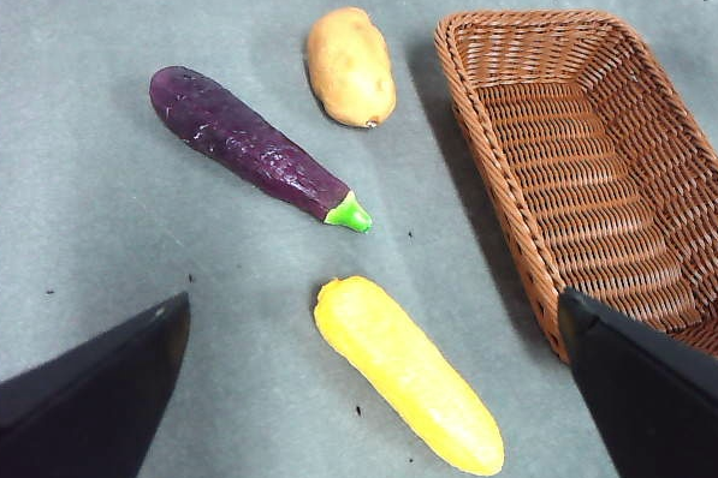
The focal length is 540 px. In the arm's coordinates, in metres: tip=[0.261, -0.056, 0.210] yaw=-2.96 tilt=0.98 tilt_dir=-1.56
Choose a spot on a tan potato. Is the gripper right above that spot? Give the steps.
Tan potato: pixel (349, 64)
Spot straight below the gripper: (284, 452)
Gap right in the picture ≈ 0.016 m
Gap up in the picture ≈ 0.240 m
Picture right, in the arm's axes = (cos(yaw), sin(yaw)) = (cos(-2.96), sin(-2.96)) = (-0.984, -0.181)
Picture up, in the arm's axes = (-sin(yaw), cos(yaw)) = (0.181, -0.984)
Move = gap right × picture right + gap up × picture up = 0.016 × (-0.984, -0.181) + 0.240 × (0.181, -0.984) = (0.028, -0.239) m
Goal = tip + move = (0.261, -0.056) + (0.028, -0.239) = (0.289, -0.295) m
Distance to move = √(0.028² + (-0.239)²) = 0.241 m
Lined up (within 0.02 m)? 0.241 ≥ 0.02, so no
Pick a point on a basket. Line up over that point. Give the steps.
Basket: pixel (619, 205)
Spot straight below the gripper: (284, 452)
Gap right in the picture ≈ 0.246 m
Gap up in the picture ≈ 0.186 m
Picture right, in the arm's axes = (cos(yaw), sin(yaw)) = (cos(-2.96), sin(-2.96)) = (-0.984, -0.181)
Picture up, in the arm's axes = (-sin(yaw), cos(yaw)) = (0.181, -0.984)
Move = gap right × picture right + gap up × picture up = 0.246 × (-0.984, -0.181) + 0.186 × (0.181, -0.984) = (-0.208, -0.228) m
Goal = tip + move = (0.261, -0.056) + (-0.208, -0.228) = (0.053, -0.284) m
Distance to move = √((-0.208)² + (-0.228)²) = 0.309 m
Lined up before the move (within 0.02 m)? 0.309 ≥ 0.02, so no
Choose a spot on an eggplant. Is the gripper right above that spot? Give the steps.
Eggplant: pixel (194, 106)
Spot straight below the gripper: (284, 452)
Gap right in the picture ≈ -0.081 m
Gap up in the picture ≈ 0.193 m
Picture right, in the arm's axes = (cos(yaw), sin(yaw)) = (cos(-2.96), sin(-2.96)) = (-0.984, -0.181)
Picture up, in the arm's axes = (-sin(yaw), cos(yaw)) = (0.181, -0.984)
Move = gap right × picture right + gap up × picture up = -0.081 × (-0.984, -0.181) + 0.193 × (0.181, -0.984) = (0.115, -0.175) m
Goal = tip + move = (0.261, -0.056) + (0.115, -0.175) = (0.376, -0.231) m
Distance to move = √(0.115² + (-0.175)²) = 0.209 m
Lined up (within 0.02 m)? 0.209 ≥ 0.02, so no
